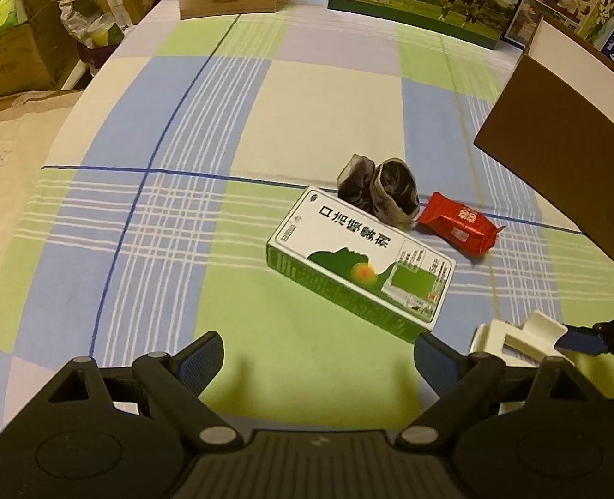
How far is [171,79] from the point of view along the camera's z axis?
12.49 inches

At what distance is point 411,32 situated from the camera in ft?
1.342

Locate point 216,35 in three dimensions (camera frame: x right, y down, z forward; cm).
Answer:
(-11.6, -26.7, 36.0)

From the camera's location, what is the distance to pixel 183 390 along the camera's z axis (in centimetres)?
7.8

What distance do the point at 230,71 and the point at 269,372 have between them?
30.0 centimetres

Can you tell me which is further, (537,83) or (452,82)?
(452,82)

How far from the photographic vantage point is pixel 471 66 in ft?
1.270

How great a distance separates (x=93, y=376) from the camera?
0.077 meters

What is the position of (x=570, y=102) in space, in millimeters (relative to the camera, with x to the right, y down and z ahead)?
(219, -125, 205)

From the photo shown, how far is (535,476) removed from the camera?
1.57 inches

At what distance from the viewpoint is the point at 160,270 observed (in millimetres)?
226

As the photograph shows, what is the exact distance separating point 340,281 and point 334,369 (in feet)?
0.184

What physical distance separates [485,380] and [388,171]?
0.538 ft

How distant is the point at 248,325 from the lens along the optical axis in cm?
21.5

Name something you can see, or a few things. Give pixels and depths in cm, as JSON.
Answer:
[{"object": "small red foil snack packet", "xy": [458, 228], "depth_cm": 23.9}, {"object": "checked cloth", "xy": [246, 108], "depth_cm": 30.3}]

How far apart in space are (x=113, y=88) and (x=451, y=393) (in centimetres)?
40.3

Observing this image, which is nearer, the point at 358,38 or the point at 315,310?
the point at 315,310

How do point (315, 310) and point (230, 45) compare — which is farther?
point (230, 45)
